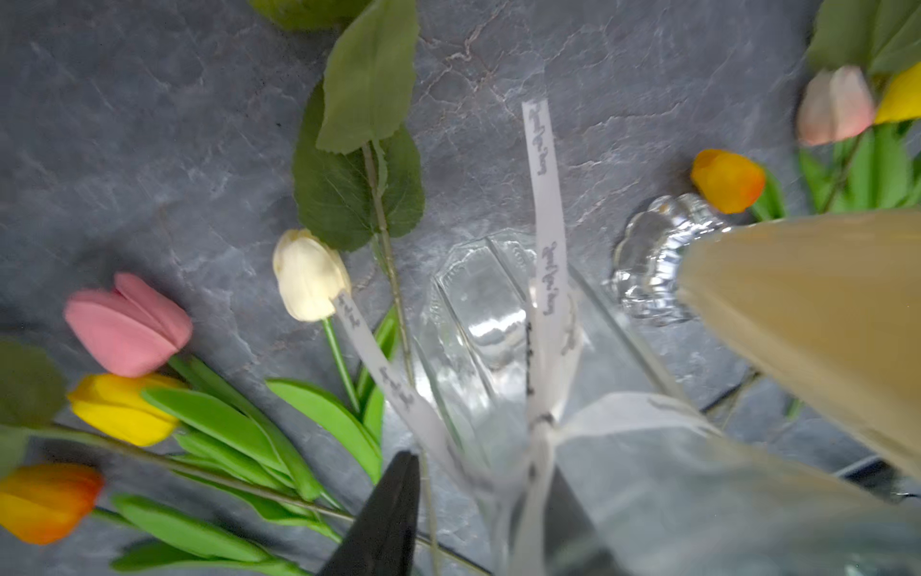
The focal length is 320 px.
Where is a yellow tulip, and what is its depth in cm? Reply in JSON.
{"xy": [107, 402], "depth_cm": 15.4}
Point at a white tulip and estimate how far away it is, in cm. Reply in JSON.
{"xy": [308, 267], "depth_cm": 15.9}
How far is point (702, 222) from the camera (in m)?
0.226
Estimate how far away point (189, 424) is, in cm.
16.6
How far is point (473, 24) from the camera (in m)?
0.177
